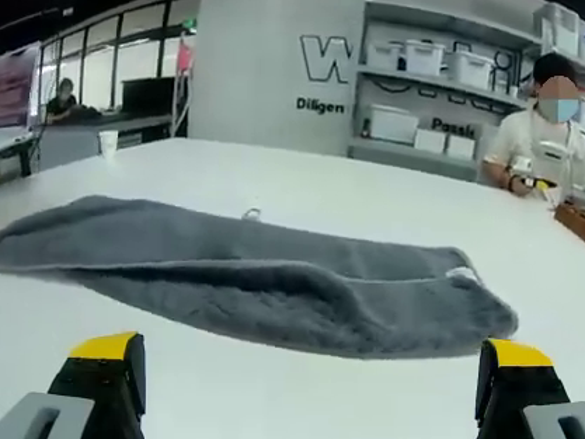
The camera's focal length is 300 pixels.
Compute the depth of the point at (187, 177) in camera coordinates. Measure in cm. Return JSON.
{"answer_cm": 71}
Is the camera closer to the point at (354, 337) than to the towel at (260, 269)? Return JSON.
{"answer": true}
Q: distance between the point at (220, 30) and the point at (184, 112)? Measure in cm. Return JSON.
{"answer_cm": 94}
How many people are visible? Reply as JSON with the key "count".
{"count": 2}
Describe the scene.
A grey towel lies loosely folded on a large white table, with two black and yellow gripper tips at the lower edges of the view. Behind the table are shelves holding white containers and a wall with dark lettering. One person stands at the right of the table, and another sits in the background on the left.
